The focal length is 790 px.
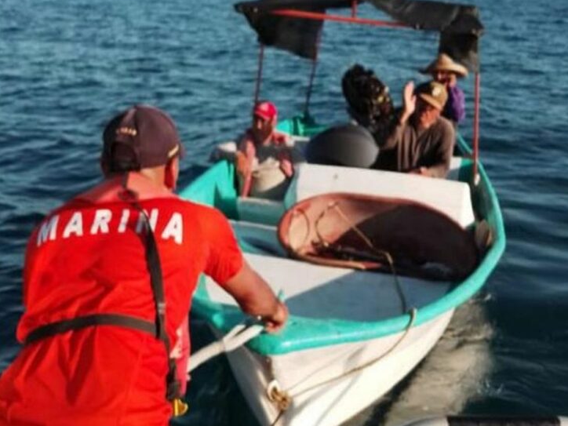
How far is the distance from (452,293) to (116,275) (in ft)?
10.9

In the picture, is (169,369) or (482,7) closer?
(169,369)

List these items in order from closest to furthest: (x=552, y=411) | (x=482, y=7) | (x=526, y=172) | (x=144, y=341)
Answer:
1. (x=144, y=341)
2. (x=552, y=411)
3. (x=526, y=172)
4. (x=482, y=7)

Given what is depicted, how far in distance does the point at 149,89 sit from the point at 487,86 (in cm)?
808

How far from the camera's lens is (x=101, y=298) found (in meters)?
3.16

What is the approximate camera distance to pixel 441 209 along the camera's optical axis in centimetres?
703

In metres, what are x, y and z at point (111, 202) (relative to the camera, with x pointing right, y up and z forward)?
(-0.75, 0.05, 3.44)

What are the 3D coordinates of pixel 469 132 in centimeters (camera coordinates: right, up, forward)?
(361, 157, 1536)

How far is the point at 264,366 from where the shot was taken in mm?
5382

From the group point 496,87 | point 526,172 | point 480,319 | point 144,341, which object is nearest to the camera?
point 144,341

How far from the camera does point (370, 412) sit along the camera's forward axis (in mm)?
6254

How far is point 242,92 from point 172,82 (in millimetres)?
1878

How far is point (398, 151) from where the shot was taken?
8.05 meters

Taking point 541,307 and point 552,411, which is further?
point 541,307

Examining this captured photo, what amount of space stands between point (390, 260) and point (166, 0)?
3009 cm

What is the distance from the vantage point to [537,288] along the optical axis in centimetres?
845

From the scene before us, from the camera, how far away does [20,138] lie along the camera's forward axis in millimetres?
14246

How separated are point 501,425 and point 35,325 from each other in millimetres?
1916

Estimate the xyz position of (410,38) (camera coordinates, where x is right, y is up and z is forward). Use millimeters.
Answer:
(4115, 5656, 25646)

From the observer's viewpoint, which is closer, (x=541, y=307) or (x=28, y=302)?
(x=28, y=302)

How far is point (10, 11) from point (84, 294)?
27.5 meters

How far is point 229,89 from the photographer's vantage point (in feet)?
60.9

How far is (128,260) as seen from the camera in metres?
3.25
